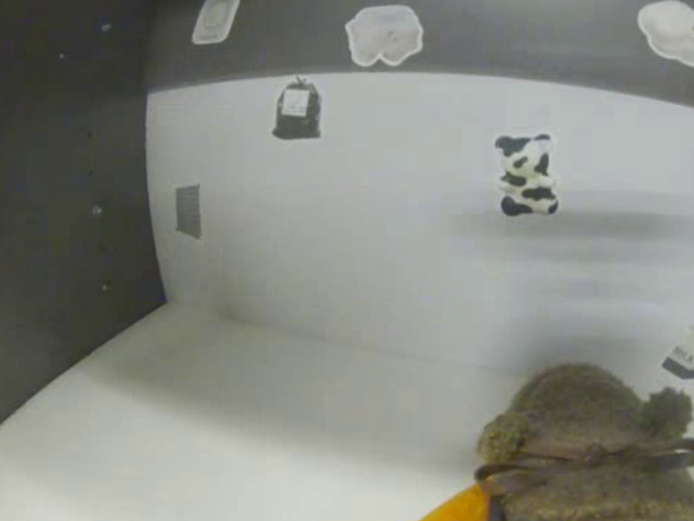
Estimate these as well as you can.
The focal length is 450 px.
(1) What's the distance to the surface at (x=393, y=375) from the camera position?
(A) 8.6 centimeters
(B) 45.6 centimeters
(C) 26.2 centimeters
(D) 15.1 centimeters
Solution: (C) 26.2 centimeters
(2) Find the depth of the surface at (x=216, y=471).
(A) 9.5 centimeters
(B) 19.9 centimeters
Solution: (B) 19.9 centimeters
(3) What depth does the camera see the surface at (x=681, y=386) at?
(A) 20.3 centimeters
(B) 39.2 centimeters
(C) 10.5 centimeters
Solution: (A) 20.3 centimeters
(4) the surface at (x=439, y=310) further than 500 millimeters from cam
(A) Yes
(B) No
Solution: (B) No
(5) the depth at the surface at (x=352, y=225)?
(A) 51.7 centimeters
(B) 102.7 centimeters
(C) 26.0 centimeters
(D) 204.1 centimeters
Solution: (C) 26.0 centimeters
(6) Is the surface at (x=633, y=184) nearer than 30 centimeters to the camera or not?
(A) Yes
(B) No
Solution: (A) Yes
